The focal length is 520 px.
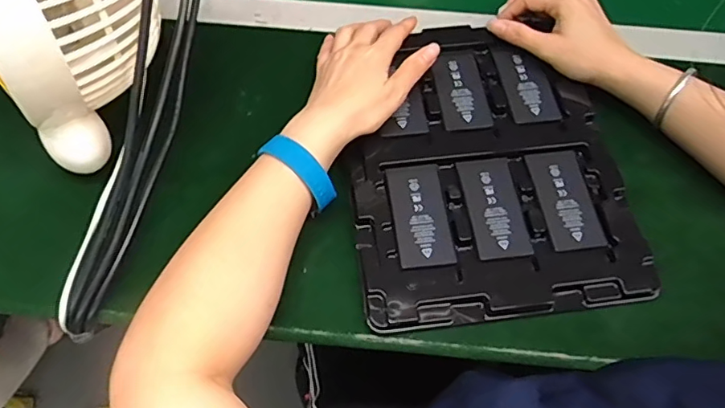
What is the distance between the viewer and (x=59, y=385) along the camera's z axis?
1086 millimetres

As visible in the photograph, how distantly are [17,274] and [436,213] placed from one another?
0.320 metres

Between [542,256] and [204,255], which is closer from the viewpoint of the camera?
[204,255]

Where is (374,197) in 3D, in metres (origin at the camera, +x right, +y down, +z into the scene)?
(0.009, -0.005, 0.416)

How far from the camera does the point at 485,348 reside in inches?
14.96

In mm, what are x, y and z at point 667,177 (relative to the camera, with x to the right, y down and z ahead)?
(257, -23, 440)

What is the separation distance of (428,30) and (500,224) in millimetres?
209

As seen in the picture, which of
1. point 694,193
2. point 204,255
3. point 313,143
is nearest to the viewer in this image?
point 204,255

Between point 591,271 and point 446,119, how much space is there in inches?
6.72

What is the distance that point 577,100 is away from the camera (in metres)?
0.465

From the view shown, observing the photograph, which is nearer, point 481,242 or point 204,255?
point 204,255

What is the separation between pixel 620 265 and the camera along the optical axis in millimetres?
396

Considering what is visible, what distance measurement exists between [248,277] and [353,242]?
3.58 inches

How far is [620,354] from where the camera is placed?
38.1 cm

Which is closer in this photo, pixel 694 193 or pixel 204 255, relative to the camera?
pixel 204 255

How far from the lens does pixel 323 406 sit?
593 mm

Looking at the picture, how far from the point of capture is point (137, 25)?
359mm

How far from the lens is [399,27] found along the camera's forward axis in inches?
18.08

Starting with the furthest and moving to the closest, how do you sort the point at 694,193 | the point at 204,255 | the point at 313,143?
the point at 694,193 → the point at 313,143 → the point at 204,255

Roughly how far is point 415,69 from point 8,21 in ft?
0.919

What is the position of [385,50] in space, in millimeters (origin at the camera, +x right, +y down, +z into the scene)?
(19, -130, 440)

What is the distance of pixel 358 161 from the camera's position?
0.433 meters

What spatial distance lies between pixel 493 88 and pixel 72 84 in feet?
1.097
